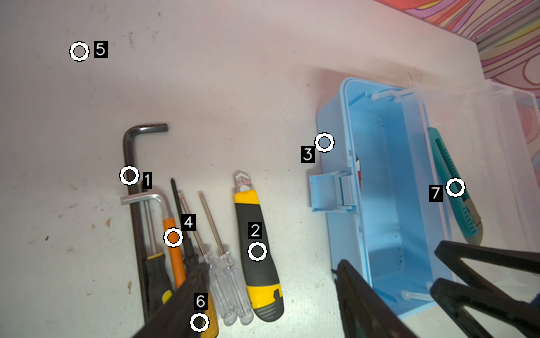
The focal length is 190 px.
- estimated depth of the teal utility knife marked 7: 25.2 centimetres
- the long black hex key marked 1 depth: 20.0 centimetres
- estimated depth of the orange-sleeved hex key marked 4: 20.2 centimetres
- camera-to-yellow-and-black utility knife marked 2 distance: 22.2 centimetres
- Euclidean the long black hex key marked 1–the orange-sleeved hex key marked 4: 7.6 centimetres
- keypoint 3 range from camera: 27.5 centimetres
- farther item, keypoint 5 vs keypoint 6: Keypoint 5
